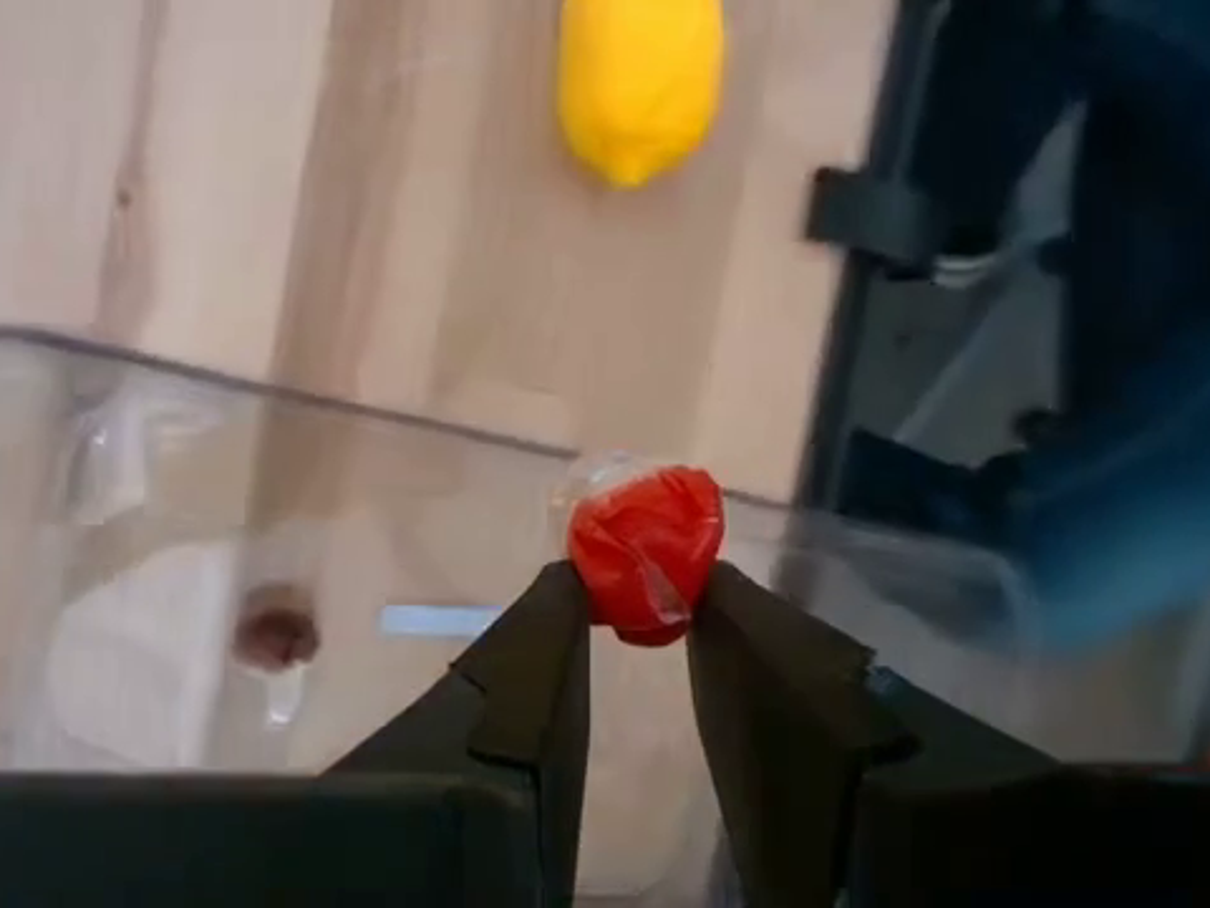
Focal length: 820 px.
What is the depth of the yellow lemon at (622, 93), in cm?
23.2
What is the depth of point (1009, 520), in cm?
33.6
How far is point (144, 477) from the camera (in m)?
0.231
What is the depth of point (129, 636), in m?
0.235
